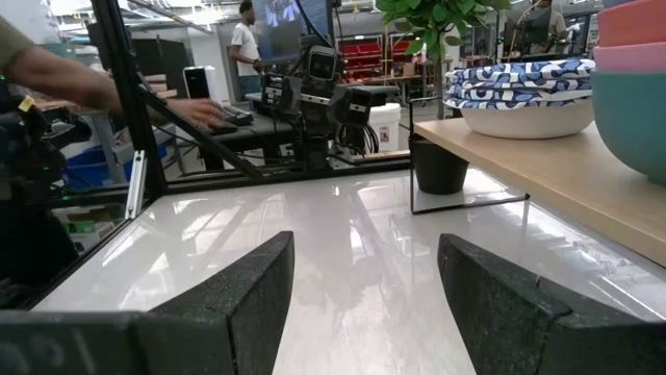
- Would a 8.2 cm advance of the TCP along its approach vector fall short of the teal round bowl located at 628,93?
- yes
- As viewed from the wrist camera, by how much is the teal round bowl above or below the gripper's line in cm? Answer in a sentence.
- Go 3.9 cm up.
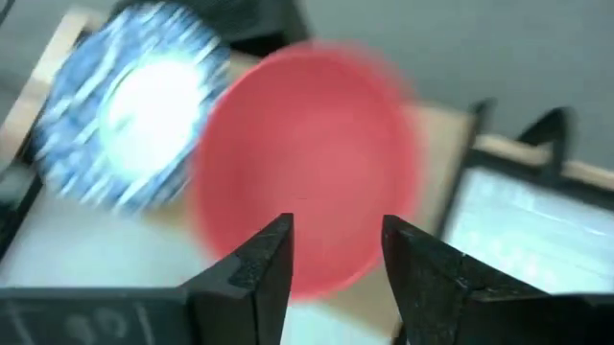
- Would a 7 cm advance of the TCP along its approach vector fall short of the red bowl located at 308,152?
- yes
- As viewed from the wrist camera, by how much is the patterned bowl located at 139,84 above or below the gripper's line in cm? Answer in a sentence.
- Go 3.0 cm up.
